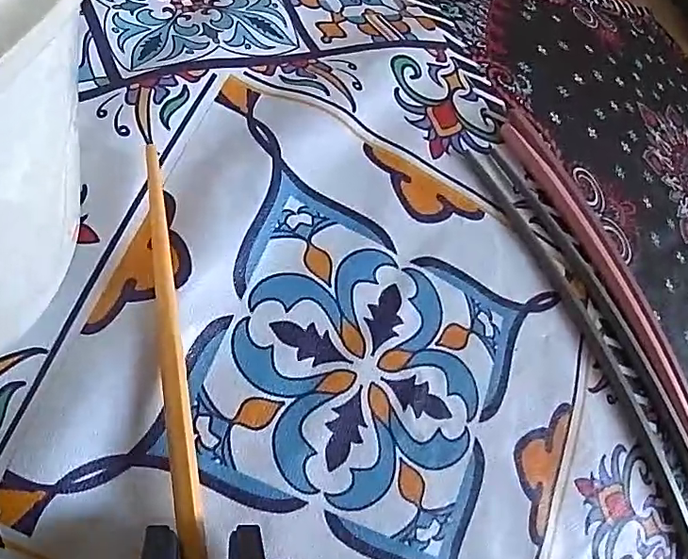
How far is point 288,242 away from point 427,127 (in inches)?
2.87

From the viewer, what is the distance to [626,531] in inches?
6.56

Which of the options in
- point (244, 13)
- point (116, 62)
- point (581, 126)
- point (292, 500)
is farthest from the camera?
point (581, 126)

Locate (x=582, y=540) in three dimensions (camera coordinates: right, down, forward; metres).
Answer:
(0.079, 0.075, 0.158)

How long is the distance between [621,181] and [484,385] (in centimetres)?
13.2

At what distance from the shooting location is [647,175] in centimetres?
24.5

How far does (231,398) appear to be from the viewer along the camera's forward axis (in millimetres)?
133

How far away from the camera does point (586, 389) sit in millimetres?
179

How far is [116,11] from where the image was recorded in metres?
0.167

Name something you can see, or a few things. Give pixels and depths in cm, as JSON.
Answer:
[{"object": "yellow chopstick", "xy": [178, 397], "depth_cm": 12.4}]

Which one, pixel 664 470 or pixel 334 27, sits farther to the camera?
pixel 334 27

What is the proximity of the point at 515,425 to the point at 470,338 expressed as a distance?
2.8 cm

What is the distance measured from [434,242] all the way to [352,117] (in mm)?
47

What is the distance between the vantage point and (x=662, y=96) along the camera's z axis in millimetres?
293

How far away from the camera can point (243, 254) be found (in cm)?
14.8

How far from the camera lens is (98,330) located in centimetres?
12.6

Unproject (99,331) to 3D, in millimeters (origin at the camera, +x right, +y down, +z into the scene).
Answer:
(-57, 11, 126)

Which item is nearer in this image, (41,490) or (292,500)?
(41,490)
